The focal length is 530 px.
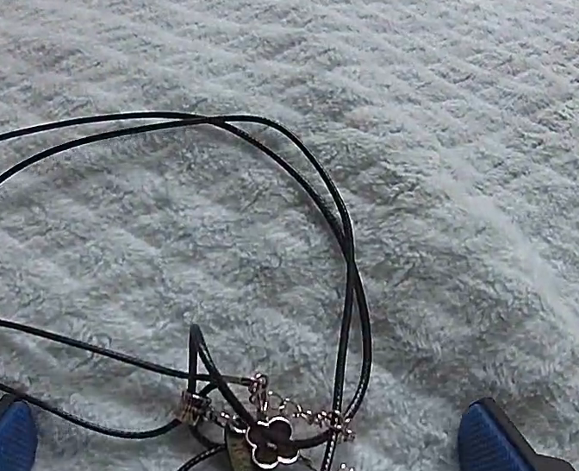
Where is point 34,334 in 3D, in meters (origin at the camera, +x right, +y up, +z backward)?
(-0.056, -0.022, -0.106)

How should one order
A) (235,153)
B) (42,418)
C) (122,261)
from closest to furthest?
(42,418)
(122,261)
(235,153)

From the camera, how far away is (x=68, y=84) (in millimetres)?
156

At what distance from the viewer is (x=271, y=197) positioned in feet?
0.442

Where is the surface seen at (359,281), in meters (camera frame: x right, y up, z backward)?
(0.016, -0.011, -0.123)

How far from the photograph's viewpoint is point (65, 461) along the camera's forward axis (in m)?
0.094

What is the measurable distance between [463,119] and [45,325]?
0.138 meters

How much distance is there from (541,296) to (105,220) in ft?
0.370

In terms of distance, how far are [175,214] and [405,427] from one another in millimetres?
75

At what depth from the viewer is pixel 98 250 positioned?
123 mm

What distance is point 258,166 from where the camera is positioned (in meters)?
0.140

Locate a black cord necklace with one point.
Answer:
(128,280)

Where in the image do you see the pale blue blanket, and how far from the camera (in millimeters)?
(335, 21), 186 millimeters

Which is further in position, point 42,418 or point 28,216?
point 28,216

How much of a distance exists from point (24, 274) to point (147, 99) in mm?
66

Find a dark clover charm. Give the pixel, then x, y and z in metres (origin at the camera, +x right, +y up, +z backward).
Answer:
(270,440), at (-0.003, -0.041, -0.101)

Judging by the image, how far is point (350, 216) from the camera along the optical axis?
133mm

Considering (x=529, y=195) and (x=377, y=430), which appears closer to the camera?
(x=377, y=430)

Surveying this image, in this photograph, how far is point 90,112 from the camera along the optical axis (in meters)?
0.148

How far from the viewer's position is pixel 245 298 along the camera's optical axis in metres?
0.119
